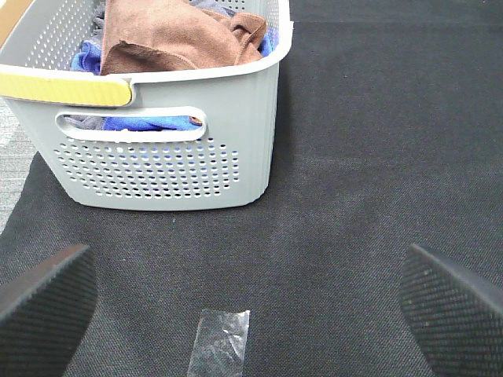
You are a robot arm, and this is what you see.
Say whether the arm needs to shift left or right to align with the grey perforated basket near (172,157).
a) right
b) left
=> b
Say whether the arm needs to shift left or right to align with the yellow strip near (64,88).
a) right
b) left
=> b
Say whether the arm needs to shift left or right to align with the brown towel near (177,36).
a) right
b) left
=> b
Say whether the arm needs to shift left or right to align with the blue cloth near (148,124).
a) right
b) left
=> b
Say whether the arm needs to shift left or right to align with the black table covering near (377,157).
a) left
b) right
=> b
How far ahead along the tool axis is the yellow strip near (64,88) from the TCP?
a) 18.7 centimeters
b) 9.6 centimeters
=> a
